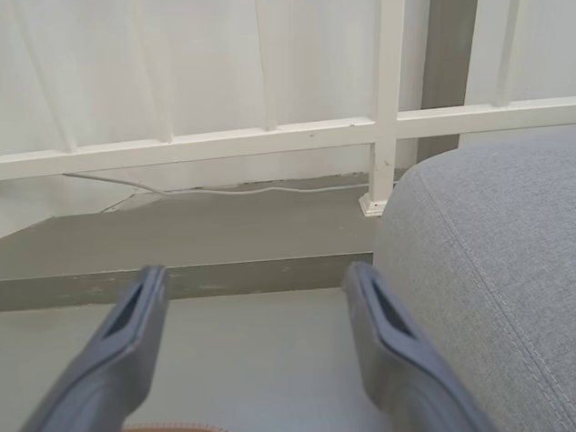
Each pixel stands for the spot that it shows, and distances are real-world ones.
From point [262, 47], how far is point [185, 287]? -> Approx. 441 millimeters.
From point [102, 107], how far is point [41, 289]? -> Approx. 437 millimeters.
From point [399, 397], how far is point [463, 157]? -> Approx. 441 millimeters.
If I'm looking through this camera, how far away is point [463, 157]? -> Approx. 479 millimeters.
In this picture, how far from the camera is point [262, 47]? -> Approx. 752 millimeters.
